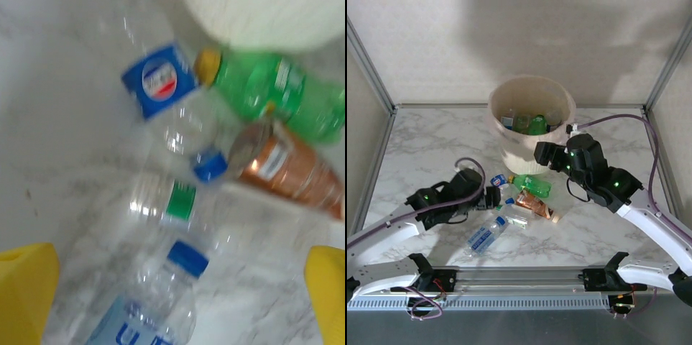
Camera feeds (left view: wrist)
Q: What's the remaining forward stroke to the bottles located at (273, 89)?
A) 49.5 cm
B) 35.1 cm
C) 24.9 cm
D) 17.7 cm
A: D
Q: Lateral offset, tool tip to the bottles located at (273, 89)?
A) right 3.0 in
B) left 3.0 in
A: A
